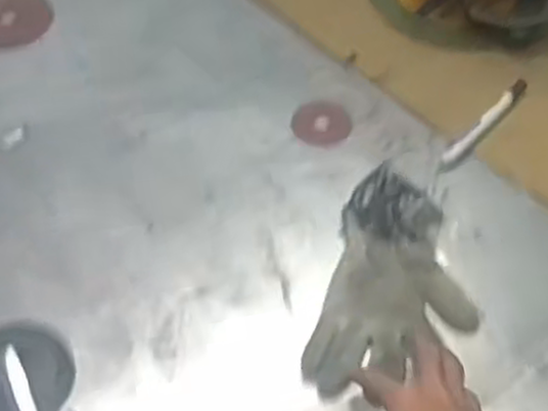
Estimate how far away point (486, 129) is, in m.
0.82
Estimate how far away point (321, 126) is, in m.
0.83
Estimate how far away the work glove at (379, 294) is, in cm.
71.0
